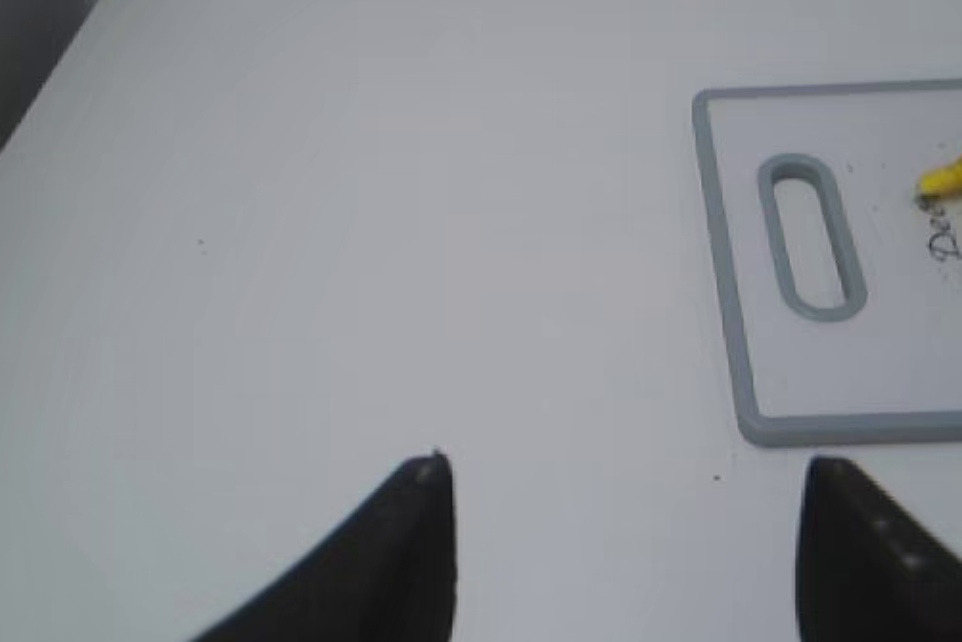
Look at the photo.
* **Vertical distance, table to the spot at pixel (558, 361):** 0.000 m
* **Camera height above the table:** 0.343 m
